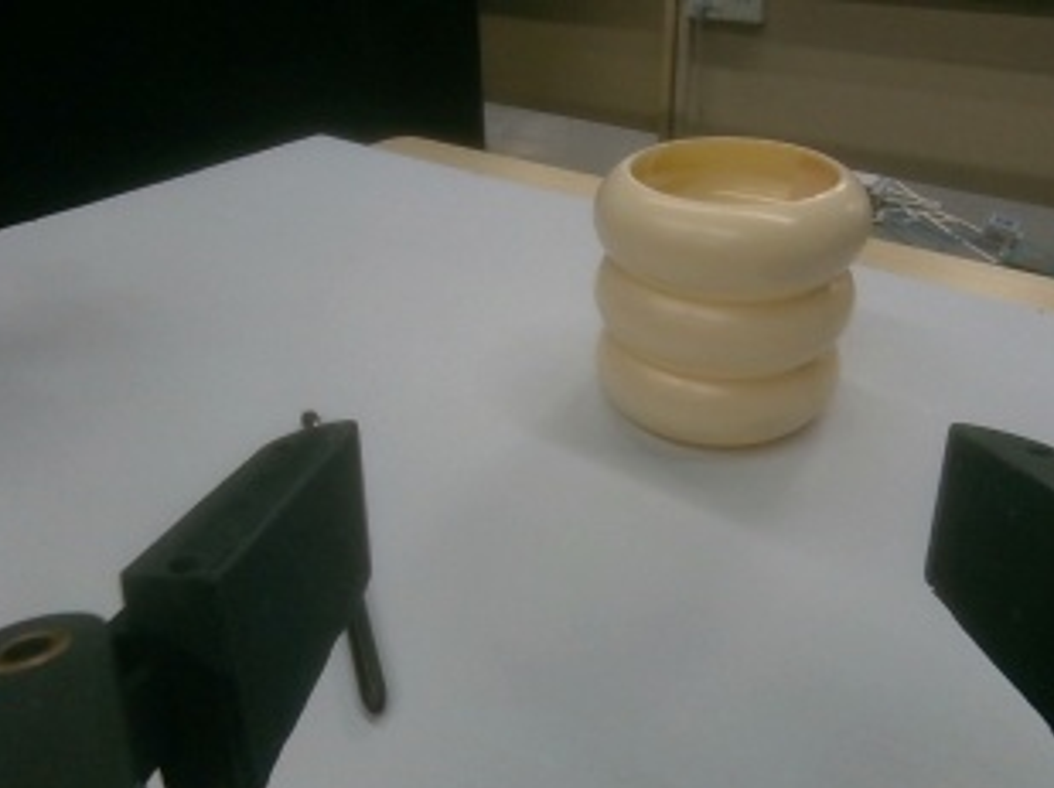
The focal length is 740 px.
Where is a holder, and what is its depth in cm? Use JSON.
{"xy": [735, 298], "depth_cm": 25.9}
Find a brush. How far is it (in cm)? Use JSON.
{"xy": [366, 660], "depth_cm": 22.0}
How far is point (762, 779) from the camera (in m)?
0.195
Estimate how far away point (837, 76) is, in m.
1.556
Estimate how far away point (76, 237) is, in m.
0.487
